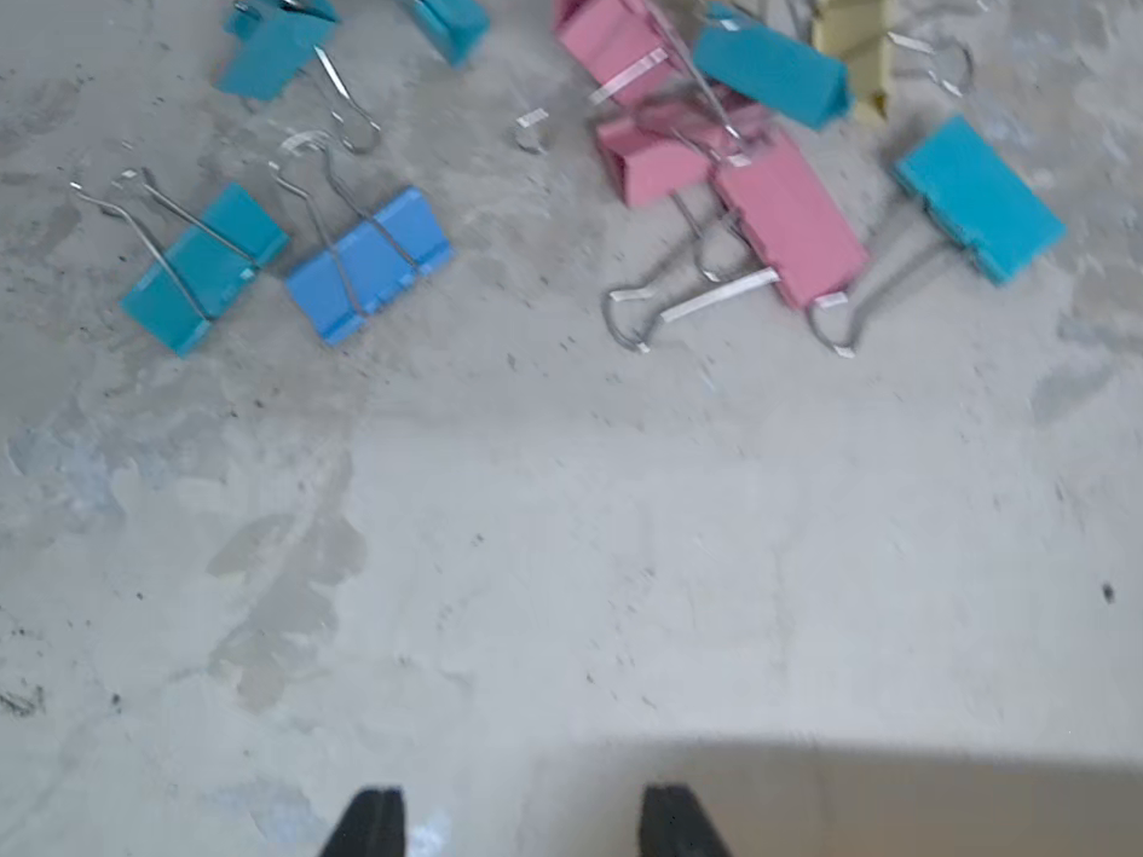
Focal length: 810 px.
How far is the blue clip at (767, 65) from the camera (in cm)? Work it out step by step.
Actual size ≈ 5.1 cm
Endpoints: (702, 34), (850, 106)
Apparent size = √((850 - 702)² + (106 - 34)²) = 165 px
Distance = focal length × actual size / apparent size = 810 × 5.1 / 165 = 25.0 cm
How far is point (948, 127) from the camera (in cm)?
26.5
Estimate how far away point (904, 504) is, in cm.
25.7
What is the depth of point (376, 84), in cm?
28.0
